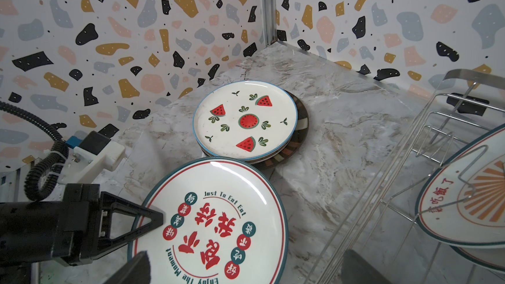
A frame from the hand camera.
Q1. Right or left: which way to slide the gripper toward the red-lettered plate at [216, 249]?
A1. Left

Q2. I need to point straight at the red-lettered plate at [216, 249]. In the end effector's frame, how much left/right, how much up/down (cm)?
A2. 4.2 cm to the left / 14.5 cm down

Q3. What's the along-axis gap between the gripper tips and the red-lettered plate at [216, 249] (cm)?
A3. 11.9 cm

